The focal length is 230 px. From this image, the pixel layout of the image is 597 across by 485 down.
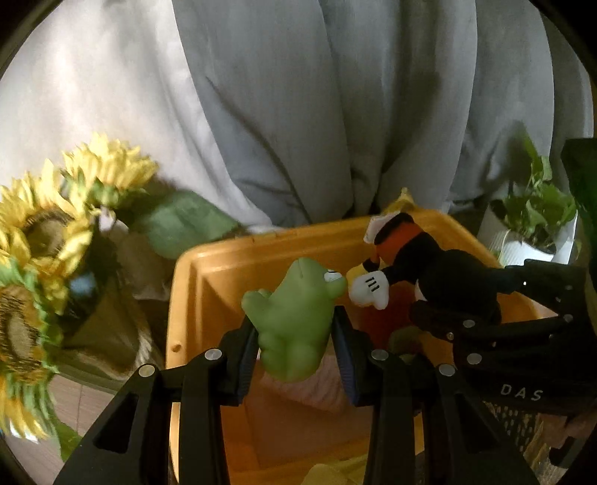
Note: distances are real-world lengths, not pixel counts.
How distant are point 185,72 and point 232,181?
0.173m

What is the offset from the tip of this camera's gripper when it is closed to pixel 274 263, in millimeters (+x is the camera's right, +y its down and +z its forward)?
(-19, -25, 73)

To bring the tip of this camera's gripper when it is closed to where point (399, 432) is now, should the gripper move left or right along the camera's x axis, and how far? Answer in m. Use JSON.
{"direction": "right", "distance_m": 0.027}

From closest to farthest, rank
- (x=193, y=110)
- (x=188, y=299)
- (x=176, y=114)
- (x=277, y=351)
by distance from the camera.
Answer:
1. (x=277, y=351)
2. (x=188, y=299)
3. (x=176, y=114)
4. (x=193, y=110)

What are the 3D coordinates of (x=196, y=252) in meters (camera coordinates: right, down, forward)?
(-0.086, -0.001, 0.185)

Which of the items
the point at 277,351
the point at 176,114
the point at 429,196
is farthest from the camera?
the point at 429,196

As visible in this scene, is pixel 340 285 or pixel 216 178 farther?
pixel 216 178

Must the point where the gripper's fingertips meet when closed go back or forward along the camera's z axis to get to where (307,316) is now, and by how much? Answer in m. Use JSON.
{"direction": "back", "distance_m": 0.032}

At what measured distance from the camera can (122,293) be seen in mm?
148

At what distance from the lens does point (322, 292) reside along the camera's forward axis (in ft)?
0.334

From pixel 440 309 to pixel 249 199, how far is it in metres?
0.290

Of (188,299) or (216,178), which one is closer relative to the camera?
(188,299)

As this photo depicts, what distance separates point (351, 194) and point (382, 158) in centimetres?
6.3

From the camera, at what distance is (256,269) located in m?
0.202

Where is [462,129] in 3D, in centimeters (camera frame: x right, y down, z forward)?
(20.1, -15.0, 19.2)

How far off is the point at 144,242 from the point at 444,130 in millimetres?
319

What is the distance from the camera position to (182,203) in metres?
0.194

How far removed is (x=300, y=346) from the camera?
97 mm

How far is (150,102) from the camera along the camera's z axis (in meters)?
0.151

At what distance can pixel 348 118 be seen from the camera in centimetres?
20.7

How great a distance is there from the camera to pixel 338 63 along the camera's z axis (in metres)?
0.161

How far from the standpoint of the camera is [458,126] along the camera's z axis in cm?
18.4

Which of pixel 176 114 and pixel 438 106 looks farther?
pixel 176 114

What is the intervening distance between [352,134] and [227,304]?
0.224 metres

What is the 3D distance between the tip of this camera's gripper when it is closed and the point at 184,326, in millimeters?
73

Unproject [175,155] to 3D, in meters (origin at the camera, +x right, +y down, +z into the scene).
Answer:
(-0.124, -0.101, 0.197)

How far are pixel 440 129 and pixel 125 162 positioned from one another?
29.1 centimetres
